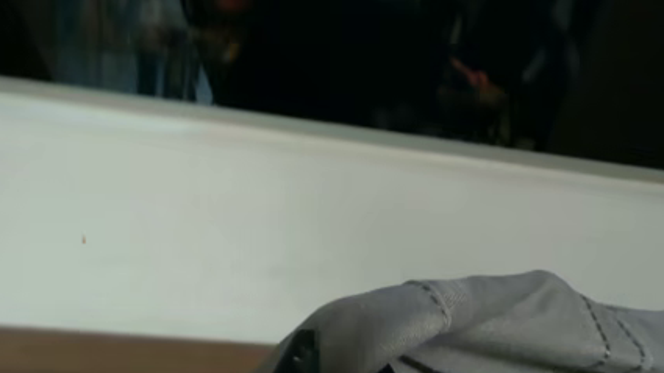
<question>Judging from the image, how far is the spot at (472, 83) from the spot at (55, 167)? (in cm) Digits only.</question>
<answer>60.3</answer>
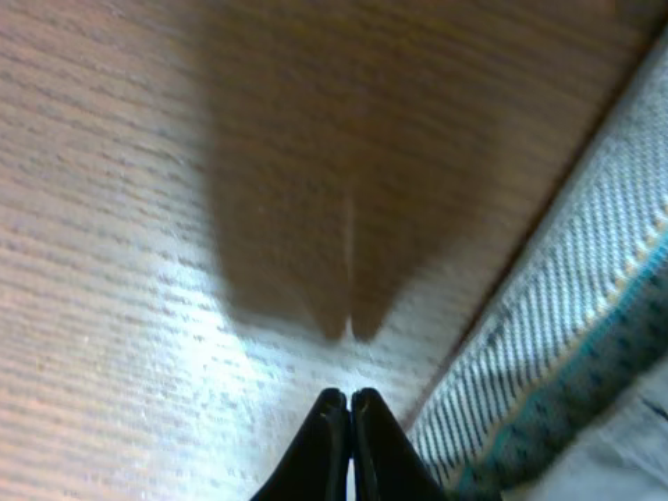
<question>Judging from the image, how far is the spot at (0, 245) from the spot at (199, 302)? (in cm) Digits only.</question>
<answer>4.4</answer>
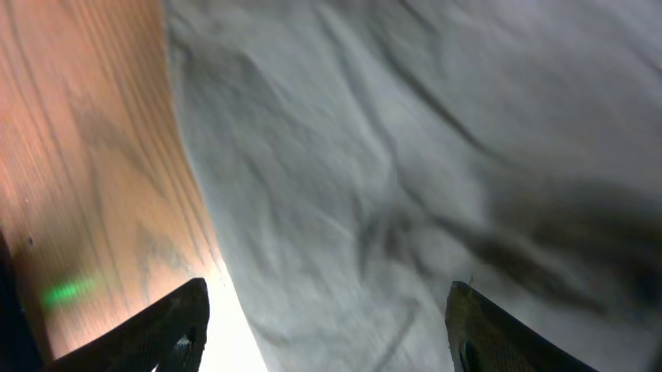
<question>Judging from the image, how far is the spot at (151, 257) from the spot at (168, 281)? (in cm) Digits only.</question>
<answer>1.9</answer>
